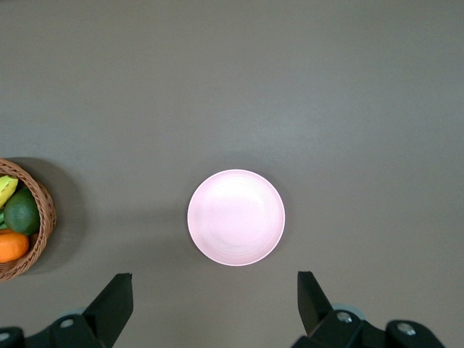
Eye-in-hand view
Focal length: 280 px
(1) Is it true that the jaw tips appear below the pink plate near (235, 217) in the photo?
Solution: Yes.
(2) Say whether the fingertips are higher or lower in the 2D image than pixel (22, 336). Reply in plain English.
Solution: In the 2D image, the fingertips appear higher than pixel (22, 336).
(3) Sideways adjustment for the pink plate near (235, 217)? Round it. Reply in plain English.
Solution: Around 0.02m to the right.
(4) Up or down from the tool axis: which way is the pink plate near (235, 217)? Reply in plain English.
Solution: Go down.
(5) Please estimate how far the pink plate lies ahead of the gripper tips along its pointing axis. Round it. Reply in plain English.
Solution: 0.41m from the fingertips.
